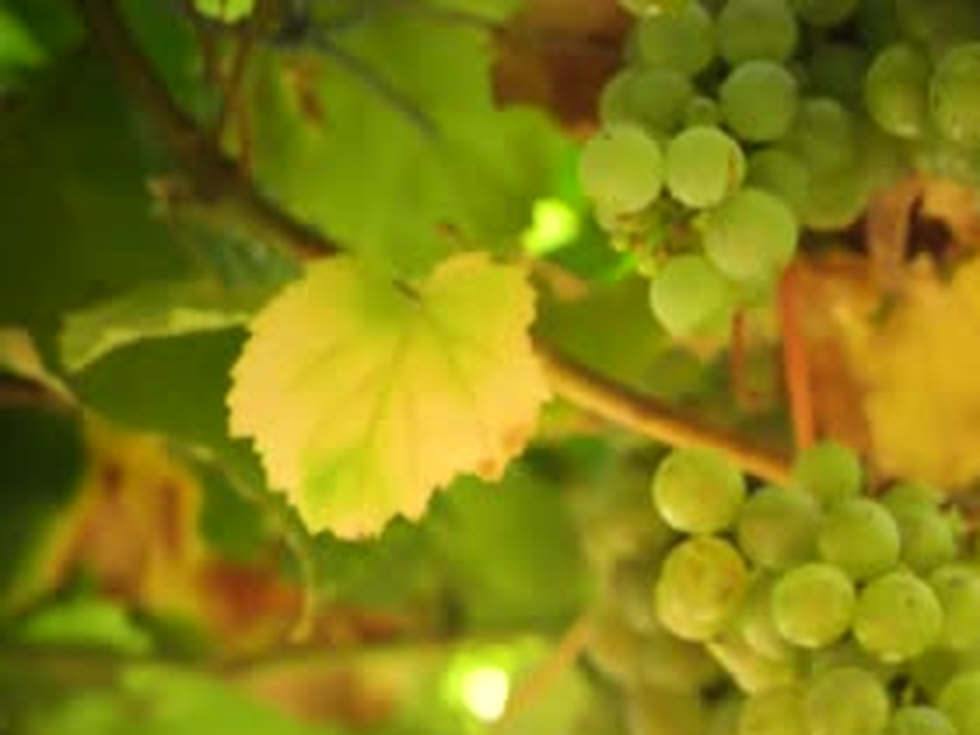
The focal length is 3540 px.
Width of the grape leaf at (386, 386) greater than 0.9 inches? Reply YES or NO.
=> YES
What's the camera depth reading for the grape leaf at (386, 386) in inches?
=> about 19.3 inches
